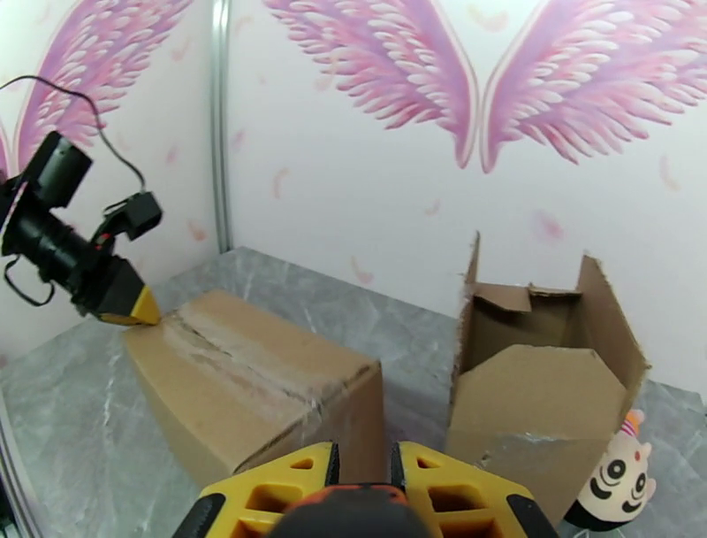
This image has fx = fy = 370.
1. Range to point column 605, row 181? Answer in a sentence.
The z-distance from the camera to point column 605, row 181 is 44.8 centimetres.
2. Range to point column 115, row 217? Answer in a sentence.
The z-distance from the camera to point column 115, row 217 is 32.3 centimetres.
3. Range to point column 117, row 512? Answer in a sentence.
The z-distance from the camera to point column 117, row 512 is 25.5 centimetres.
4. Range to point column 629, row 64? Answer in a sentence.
The z-distance from the camera to point column 629, row 64 is 35.9 centimetres.
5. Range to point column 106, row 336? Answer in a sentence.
The z-distance from the camera to point column 106, row 336 is 53.0 centimetres.
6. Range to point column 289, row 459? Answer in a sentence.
The z-distance from the camera to point column 289, row 459 is 7.7 centimetres.
